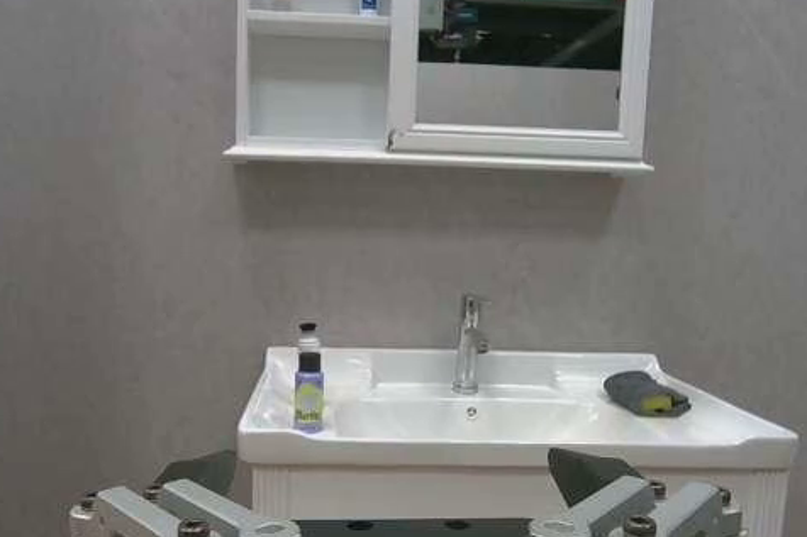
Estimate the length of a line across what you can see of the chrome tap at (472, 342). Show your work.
Actual span ≈ 19.5 cm
Edge pixels: (467, 394), (477, 296)
Span in the image = √((477 - 467)² + (394 - 296)²) = 99 px
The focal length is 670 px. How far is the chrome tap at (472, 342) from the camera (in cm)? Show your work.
Distance = focal length × actual span / span in the image = 670 × 19.5 / 99 = 132.0 cm
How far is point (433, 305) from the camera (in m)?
1.371
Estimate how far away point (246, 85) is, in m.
1.211
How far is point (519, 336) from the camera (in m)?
1.388
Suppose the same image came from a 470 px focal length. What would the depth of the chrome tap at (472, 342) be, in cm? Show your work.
Distance = focal length × actual span / span in the image = 470 × 19.5 / 99 = 92.6 cm
